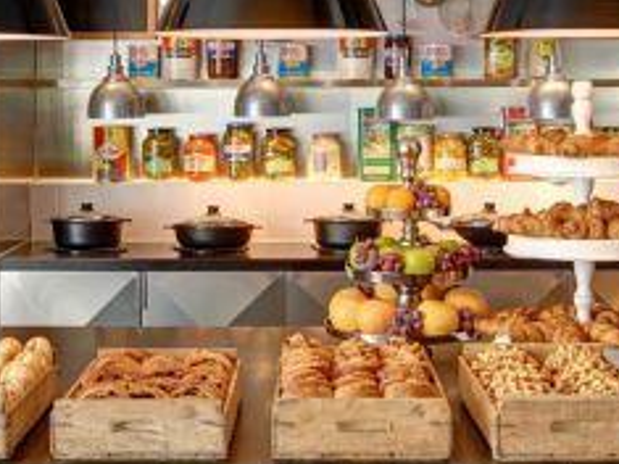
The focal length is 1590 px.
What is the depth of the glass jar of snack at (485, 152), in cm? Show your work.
Edges: (485, 127), (485, 178)
Real size: about 22.4 cm
Size in the image = 178 - 127 = 51 px
Depth = focal length * real size / size in the image = 1590 * 22.4 / 51 = 698.4 cm
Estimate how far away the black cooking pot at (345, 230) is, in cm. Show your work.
Edges: (311, 228), (380, 228)
Real size: about 27.6 cm
Size in the image = 380 - 311 = 69 px
Depth = focal length * real size / size in the image = 1590 * 27.6 / 69 = 636.0 cm
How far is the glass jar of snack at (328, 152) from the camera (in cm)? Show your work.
Edges: (326, 131), (326, 180)
Real size: about 21.7 cm
Size in the image = 180 - 131 = 49 px
Depth = focal length * real size / size in the image = 1590 * 21.7 / 49 = 704.1 cm
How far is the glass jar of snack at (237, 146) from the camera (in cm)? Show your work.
Edges: (239, 120), (239, 180)
Real size: about 26.0 cm
Size in the image = 180 - 120 = 60 px
Depth = focal length * real size / size in the image = 1590 * 26.0 / 60 = 689.0 cm
